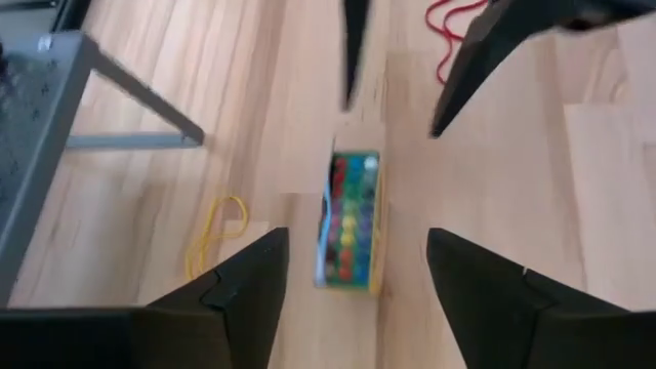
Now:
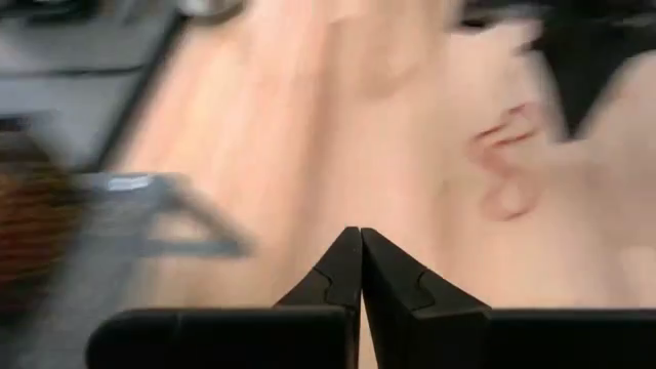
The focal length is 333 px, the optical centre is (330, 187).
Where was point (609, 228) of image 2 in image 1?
[546, 89]
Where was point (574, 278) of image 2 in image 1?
[507, 138]
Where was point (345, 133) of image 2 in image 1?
[292, 19]
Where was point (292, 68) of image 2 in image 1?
out of view
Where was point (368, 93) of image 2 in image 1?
out of view
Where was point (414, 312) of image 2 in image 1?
on the gripper
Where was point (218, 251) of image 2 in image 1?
[170, 144]
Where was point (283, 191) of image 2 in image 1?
[230, 81]
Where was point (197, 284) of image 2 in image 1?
[151, 175]
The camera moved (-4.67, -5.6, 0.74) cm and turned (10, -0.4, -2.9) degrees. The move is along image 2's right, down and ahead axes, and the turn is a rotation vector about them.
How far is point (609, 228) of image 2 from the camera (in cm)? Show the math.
Same point in image 1: (546, 89)
Lens distortion: small
Corrected for the turn = (546, 89) rotated by (-10, 0.4, 2.9) degrees = (545, 160)
Parallax in y = 160 - 228 = -68 px
Pixels from centre = 160 - 187 = -27 px
Depth = (focal length · move down - pixels from centre · move ahead) / parallax = (333 · (-5.6) - (-27) · 0.74) / (-68) = (-1864.8 - (-19.98)) / (-68) = -1844.82 / (-68) = 27.1 cm
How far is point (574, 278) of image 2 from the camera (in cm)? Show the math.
Same point in image 1: (507, 138)
Lens distortion: small
Corrected for the turn = (507, 138) rotated by (-10, 0.4, 2.9) degrees = (509, 205)
Parallax in y = 205 - 278 = -73 px
Pixels from centre = 205 - 187 = 18 px
Depth = (focal length · move down - pixels from centre · move ahead) / parallax = (333 · (-5.6) - 18 · 0.74) / (-73) = (-1864.8 - 13.32) / (-73) = -1878.12 / (-73) = 25.7 cm
